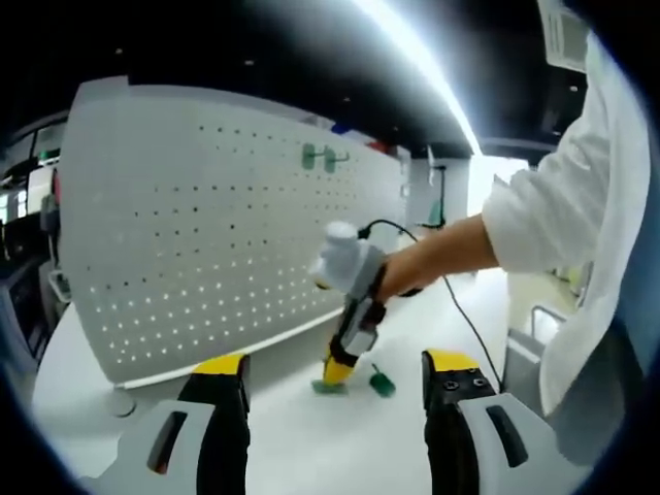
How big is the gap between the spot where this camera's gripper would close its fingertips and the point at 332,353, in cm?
15.1

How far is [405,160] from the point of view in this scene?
4510 millimetres

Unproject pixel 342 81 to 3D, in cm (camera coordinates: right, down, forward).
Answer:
(13.1, -230.1, 230.8)

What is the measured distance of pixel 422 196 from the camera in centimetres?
459.8

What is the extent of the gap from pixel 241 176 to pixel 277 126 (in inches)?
3.84

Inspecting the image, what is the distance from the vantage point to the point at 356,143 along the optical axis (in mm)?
416

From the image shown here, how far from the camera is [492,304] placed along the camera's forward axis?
0.501 m

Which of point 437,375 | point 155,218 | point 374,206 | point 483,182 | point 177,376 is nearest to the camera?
point 437,375

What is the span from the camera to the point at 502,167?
11.907ft

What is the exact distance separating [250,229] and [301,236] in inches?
3.76

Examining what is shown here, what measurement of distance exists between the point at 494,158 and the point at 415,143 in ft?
6.561

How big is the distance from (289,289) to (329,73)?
292.1 cm

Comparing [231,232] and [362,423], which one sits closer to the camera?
[362,423]

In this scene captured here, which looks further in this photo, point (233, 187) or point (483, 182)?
point (483, 182)

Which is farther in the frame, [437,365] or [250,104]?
[250,104]

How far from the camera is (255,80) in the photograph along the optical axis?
6.678 feet

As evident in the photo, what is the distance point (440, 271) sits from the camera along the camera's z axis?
0.221 metres

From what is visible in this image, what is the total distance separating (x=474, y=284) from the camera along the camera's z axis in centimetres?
67.4

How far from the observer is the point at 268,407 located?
21.2cm

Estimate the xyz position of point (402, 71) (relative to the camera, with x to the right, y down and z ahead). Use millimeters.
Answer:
(899, -2333, 2008)

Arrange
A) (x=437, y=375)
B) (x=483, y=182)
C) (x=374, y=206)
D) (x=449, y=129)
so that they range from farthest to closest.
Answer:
(x=483, y=182)
(x=449, y=129)
(x=374, y=206)
(x=437, y=375)

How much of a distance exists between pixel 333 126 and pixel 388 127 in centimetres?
106.3

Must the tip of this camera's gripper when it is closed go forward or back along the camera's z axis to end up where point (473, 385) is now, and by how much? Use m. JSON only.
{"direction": "back", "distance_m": 0.062}

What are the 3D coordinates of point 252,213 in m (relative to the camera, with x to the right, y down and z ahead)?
(-0.112, -0.053, 0.285)

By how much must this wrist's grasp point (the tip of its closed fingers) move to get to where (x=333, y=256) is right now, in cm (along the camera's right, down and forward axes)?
(0.3, -4.6, 10.2)

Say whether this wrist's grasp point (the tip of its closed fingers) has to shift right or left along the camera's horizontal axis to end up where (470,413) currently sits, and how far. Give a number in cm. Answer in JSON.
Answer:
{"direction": "right", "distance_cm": 4.7}

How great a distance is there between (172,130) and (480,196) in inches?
210.24
